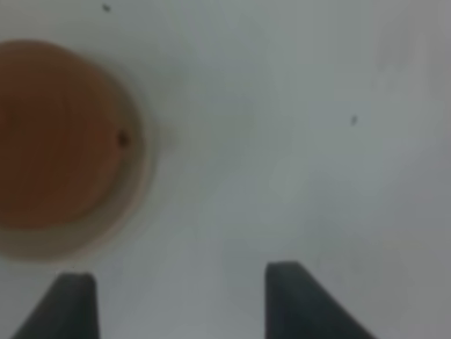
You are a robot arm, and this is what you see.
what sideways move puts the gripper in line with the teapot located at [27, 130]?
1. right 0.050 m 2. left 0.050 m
2. left 0.050 m
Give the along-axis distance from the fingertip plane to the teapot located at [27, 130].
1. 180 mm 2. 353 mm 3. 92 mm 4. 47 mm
1. 180 mm
